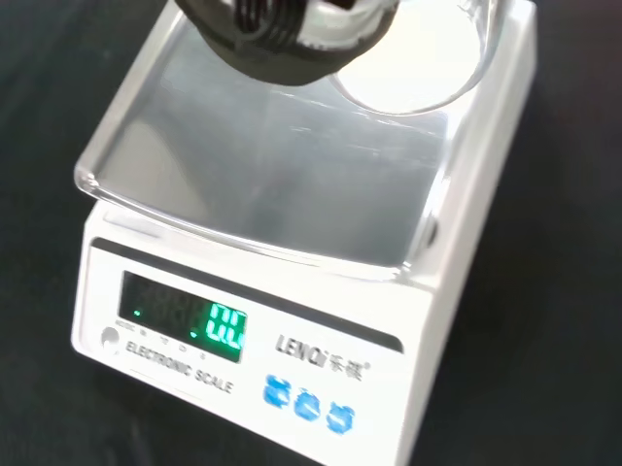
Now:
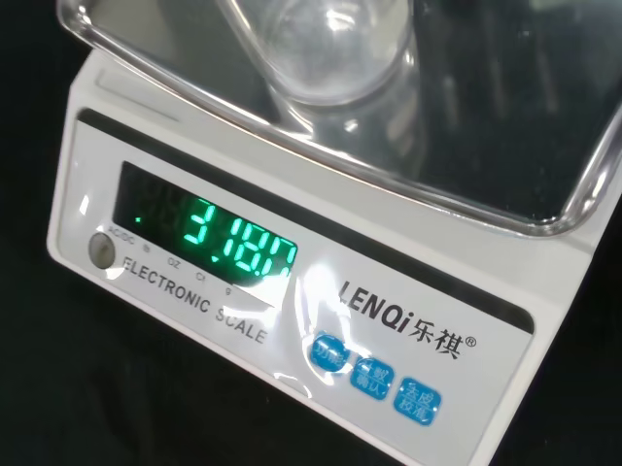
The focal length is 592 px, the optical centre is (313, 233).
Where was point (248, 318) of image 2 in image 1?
[219, 375]
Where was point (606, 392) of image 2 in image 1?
[490, 404]
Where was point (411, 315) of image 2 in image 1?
[326, 352]
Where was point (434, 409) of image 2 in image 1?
[352, 422]
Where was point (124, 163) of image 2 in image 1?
[125, 272]
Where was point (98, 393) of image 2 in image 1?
[113, 455]
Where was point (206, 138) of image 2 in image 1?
[180, 247]
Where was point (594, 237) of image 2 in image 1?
[434, 281]
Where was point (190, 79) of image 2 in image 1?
[165, 208]
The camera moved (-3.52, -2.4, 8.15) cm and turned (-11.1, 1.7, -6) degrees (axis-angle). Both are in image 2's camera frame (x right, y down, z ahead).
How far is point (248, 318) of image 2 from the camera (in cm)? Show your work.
Match in image 1: (219, 375)
Lens distortion: small
Corrected for the turn = (219, 375) rotated by (11.1, -1.7, 6) degrees = (195, 247)
Disparity in y = 247 - 318 = -71 px
Pixels from centre = 247 - 233 = 14 px
Depth = (focal length * move down - pixels from centre * move ahead) / disparity = (592 * (-2.4) - 14 * 8.15) / (-71) = (-1420.8 - 114.1) / (-71) = -1534.9 / (-71) = 21.6 cm
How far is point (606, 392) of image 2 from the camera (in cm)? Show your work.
Match in image 1: (490, 404)
Lens distortion: small
Corrected for the turn = (490, 404) rotated by (11.1, -1.7, 6) degrees = (453, 300)
Disparity in x = 453 - 606 = -153 px
Pixels from centre = 453 - 313 = 140 px
Depth = (focal length * move right - pixels from centre * move ahead) / disparity = (592 * (-3.52) - 140 * 8.15) / (-153) = (-2083.84 - 1141) / (-153) = -3224.84 / (-153) = 21.1 cm
